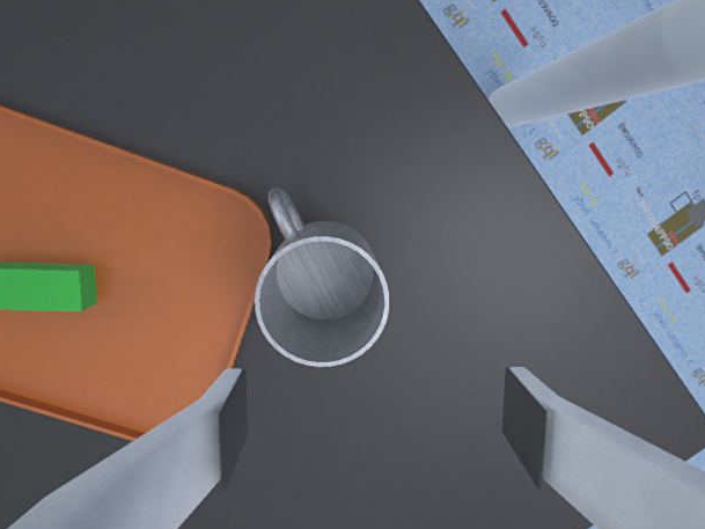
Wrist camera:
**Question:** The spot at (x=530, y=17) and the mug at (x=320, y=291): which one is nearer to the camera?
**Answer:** mug at (x=320, y=291)

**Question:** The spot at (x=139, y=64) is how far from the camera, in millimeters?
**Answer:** 399

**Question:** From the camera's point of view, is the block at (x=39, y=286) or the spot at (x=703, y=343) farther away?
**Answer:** spot at (x=703, y=343)

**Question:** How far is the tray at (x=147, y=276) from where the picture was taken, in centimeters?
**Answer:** 42.6

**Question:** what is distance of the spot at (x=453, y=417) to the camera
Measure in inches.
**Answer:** 18.2

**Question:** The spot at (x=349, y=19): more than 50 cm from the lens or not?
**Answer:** no

